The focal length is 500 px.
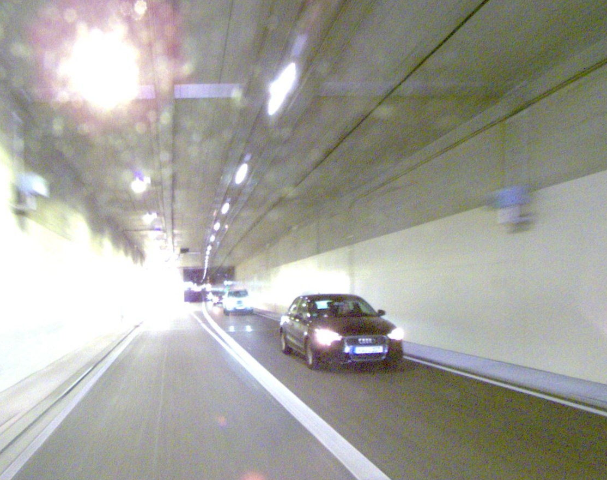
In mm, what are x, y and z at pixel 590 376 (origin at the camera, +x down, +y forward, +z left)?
(2034, 8300, -4020)

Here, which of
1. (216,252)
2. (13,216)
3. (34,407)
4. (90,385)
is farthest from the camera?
(216,252)

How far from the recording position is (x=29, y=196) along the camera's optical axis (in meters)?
7.60

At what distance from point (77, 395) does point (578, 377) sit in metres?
7.88

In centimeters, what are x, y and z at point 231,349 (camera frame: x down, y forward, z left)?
(301, 1343, 202)

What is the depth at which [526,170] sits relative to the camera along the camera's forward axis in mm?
9858

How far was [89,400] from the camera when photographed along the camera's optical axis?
283 inches

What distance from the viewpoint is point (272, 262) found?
35.5 metres

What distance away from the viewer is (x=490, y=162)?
1082 cm

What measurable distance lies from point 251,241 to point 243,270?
23.0 metres

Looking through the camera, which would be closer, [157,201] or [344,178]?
[344,178]

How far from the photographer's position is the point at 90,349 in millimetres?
13538

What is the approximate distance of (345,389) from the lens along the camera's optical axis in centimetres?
816

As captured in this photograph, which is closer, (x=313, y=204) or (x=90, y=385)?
(x=90, y=385)

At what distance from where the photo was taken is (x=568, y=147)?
29.3ft

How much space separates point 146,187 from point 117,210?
17.2 feet

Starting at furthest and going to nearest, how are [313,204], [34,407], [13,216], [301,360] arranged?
1. [313,204]
2. [301,360]
3. [13,216]
4. [34,407]

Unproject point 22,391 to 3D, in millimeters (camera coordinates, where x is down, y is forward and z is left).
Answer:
(2553, 7440, 4782)

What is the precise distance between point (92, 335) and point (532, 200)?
1270 cm

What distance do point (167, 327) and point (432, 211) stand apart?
46.0 ft

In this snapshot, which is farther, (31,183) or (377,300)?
(377,300)

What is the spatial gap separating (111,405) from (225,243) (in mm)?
29502

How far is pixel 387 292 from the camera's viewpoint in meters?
15.5
